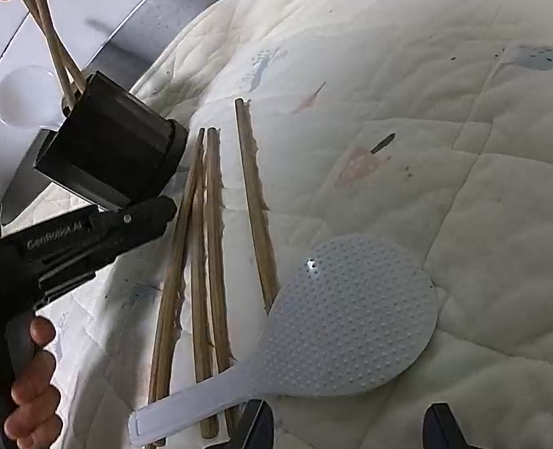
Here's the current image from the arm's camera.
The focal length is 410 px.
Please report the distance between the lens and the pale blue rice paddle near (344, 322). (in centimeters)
14.8 cm
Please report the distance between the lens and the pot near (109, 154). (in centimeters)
32.4 cm
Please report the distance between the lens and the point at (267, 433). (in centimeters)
10.5 cm
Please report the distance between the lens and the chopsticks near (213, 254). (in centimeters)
24.2 cm
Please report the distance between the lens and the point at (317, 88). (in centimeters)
26.6 cm
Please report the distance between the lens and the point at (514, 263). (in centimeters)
12.5 cm
